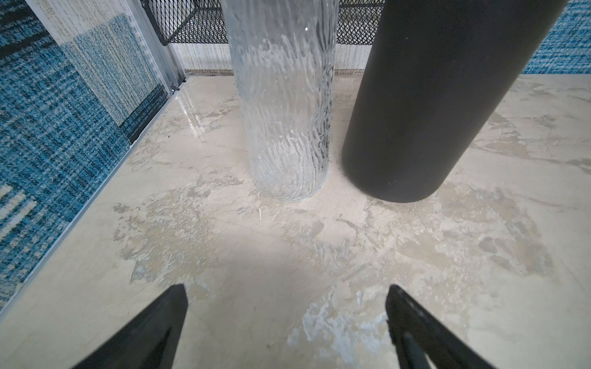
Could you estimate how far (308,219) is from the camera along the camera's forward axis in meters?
0.20

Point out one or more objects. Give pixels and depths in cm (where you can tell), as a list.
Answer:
- clear ribbed glass vase [285, 111]
- black vase [425, 102]: 13.0 cm

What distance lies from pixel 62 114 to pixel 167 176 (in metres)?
0.15

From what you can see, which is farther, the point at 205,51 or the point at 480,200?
the point at 205,51

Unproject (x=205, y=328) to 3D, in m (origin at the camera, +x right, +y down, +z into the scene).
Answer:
(-0.056, 0.101, 0.149)

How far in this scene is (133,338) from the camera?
0.06 m

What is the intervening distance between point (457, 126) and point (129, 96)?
0.44 m

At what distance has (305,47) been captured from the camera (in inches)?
4.70

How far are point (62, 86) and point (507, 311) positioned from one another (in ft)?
1.57

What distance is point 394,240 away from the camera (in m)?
0.18

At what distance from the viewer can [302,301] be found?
155mm

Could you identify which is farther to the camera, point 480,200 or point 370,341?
point 480,200

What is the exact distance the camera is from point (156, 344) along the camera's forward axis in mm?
72

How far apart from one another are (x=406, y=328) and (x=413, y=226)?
0.12 meters

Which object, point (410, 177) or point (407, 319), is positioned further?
point (410, 177)

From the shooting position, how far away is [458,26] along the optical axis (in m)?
0.10

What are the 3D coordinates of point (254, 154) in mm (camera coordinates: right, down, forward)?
(-25, -19, 177)

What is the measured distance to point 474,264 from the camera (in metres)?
0.16
